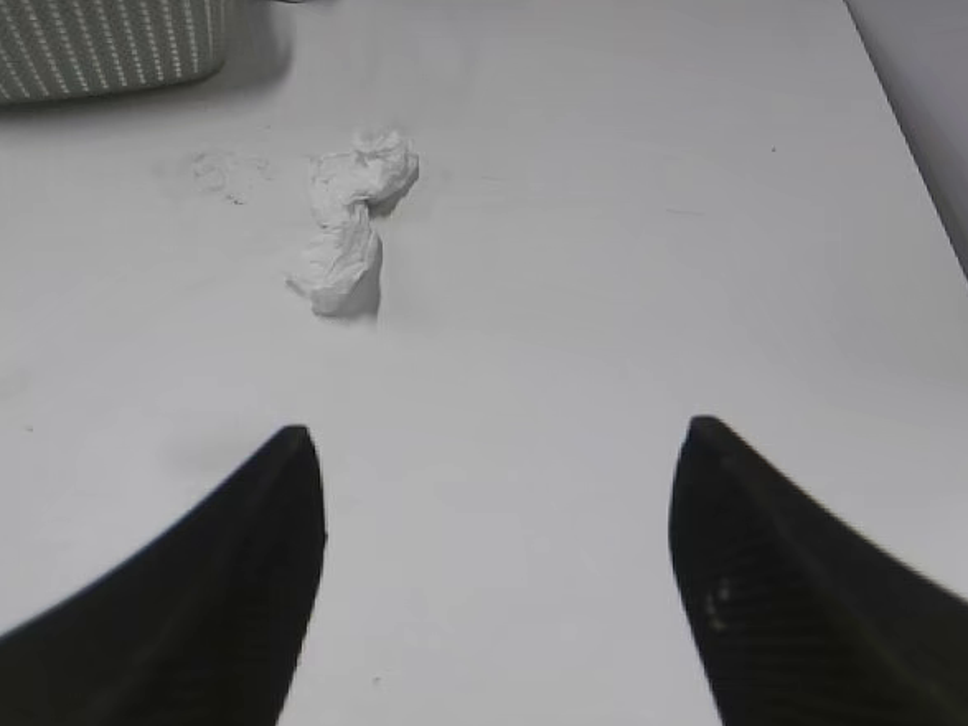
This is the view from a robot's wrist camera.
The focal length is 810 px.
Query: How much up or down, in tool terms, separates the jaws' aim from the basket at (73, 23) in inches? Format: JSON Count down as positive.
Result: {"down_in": -1.4}
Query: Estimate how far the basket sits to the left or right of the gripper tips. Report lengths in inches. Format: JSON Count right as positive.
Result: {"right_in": -8.9}
